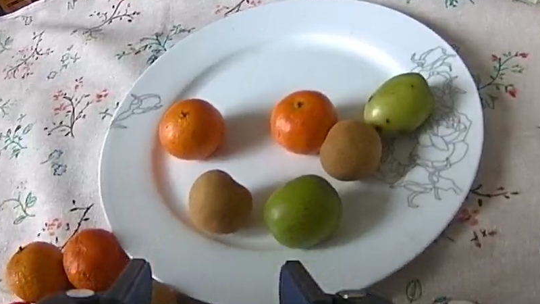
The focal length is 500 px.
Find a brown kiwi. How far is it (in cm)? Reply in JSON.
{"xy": [352, 148], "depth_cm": 21.5}
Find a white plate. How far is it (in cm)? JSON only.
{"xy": [337, 47], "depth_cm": 28.8}
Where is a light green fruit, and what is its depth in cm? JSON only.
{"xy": [401, 105], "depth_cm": 22.0}
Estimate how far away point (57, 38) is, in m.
0.410
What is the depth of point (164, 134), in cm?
26.3
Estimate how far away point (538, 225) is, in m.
0.180
